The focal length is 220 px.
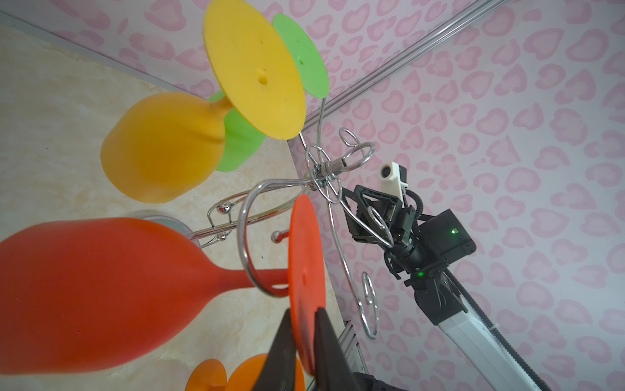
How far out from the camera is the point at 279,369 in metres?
0.062

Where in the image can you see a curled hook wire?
(245,243)

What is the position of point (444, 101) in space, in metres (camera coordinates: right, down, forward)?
(0.440, -0.273, 0.681)

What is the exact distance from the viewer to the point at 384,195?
0.352 m

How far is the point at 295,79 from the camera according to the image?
151 mm

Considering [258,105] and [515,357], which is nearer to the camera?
[258,105]

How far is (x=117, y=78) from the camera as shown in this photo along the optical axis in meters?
0.404

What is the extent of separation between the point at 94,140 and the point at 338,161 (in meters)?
0.389

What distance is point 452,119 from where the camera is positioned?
67.3cm

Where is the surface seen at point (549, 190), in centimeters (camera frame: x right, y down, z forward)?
(64.7, -1.4, 57.4)

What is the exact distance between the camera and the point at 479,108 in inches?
25.23

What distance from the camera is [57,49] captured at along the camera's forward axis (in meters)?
0.341

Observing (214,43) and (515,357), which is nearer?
(214,43)

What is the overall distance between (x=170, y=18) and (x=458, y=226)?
0.608 m

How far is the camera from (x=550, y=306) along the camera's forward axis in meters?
0.571

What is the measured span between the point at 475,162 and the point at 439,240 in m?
0.429

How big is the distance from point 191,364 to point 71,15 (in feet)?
1.805
